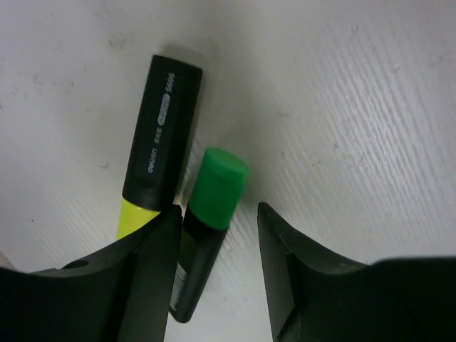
Tell me how far into the scene the green cap sits, measured from the camera.
(A) 18 inches
(B) 9 inches
(C) 5 inches
(D) 36 inches
C
the green cap broader than 2 inches
(A) No
(B) Yes
A
what depth is the highlighter at pixel (167, 110) at
(A) 5 inches
(B) 2 inches
A
